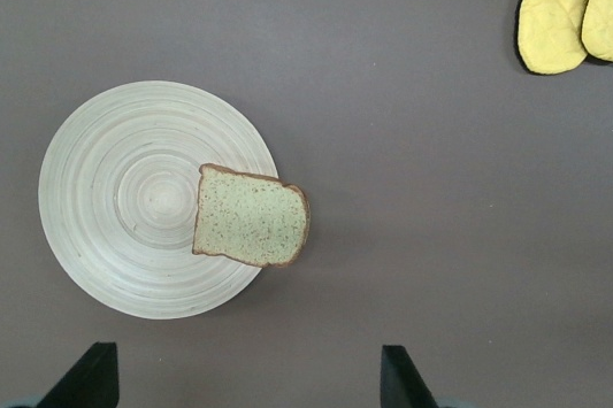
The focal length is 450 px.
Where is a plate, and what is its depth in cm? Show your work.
Pixel: (119, 179)
Edge pixels: (133, 314), (175, 83)
Size in the image = √((175 - 133)² + (314 - 83)²) = 235 px
Actual size ≈ 30.0 cm
Depth = focal length · actual size / size in the image = 450 · 30.0 / 235 = 57.4 cm
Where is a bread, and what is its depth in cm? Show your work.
Pixel: (251, 215)
Edge pixels: (198, 207), (307, 230)
Size in the image = √((307 - 198)² + (230 - 207)²) = 111 px
Actual size ≈ 14.1 cm
Depth = focal length · actual size / size in the image = 450 · 14.1 / 111 = 57.2 cm
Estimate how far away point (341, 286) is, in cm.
60.4
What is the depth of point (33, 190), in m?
0.586
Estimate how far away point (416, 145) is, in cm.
57.7
